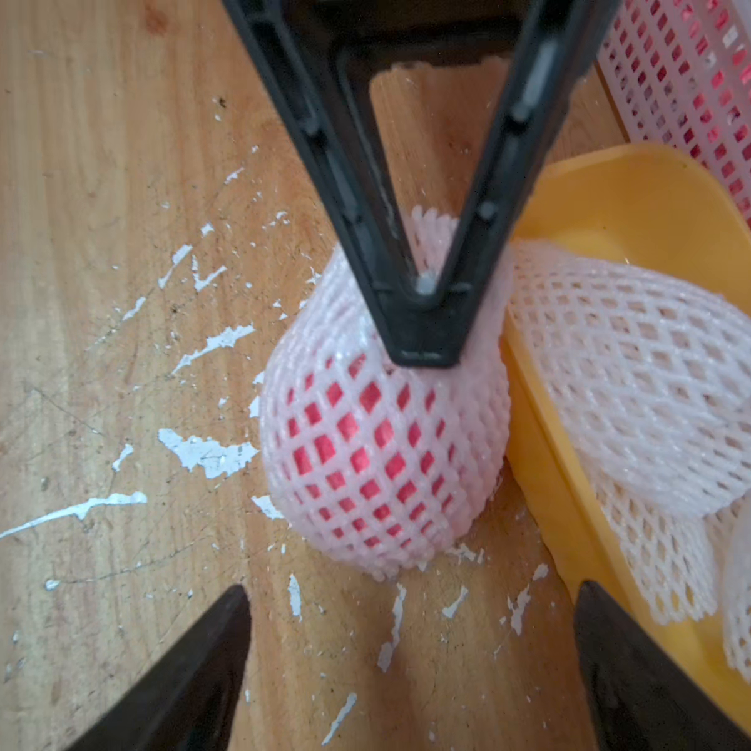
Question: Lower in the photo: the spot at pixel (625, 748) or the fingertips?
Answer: the spot at pixel (625, 748)

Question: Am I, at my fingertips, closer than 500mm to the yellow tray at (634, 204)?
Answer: yes

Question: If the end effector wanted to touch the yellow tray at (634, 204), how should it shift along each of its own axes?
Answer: right 126mm, up 57mm, forward 198mm

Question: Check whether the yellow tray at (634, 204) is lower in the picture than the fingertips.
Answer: no

